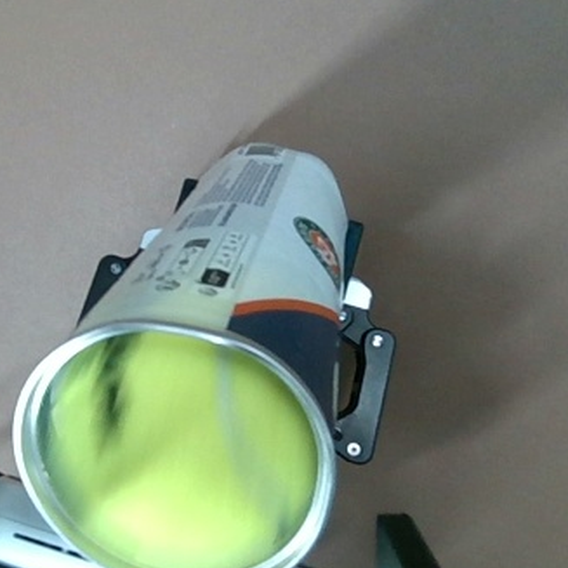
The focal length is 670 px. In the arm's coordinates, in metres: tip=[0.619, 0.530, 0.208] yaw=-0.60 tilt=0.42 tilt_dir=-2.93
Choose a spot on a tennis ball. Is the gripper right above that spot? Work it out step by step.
Tennis ball: at (178, 454)
Where the gripper would land: (193, 504)
Offset right in the image ≈ -0.005 m
Offset up in the image ≈ 0.012 m
Image right, in the arm's axes = (cos(yaw), sin(yaw)) = (cos(-0.60), sin(-0.60)) = (0.825, -0.565)
Image up, in the arm's axes = (-sin(yaw), cos(yaw)) = (0.565, 0.825)
Move = offset right * image right + offset up * image up = -0.005 * (0.825, -0.565) + 0.012 * (0.565, 0.825) = (0.003, 0.013) m
New position = tip + move = (0.619, 0.530) + (0.003, 0.013) = (0.622, 0.543) m
Length of the move = sqrt(0.003^2 + 0.013^2) = 0.013 m
Lined up (within 0.02 m)? 0.013 < 0.02, so yes
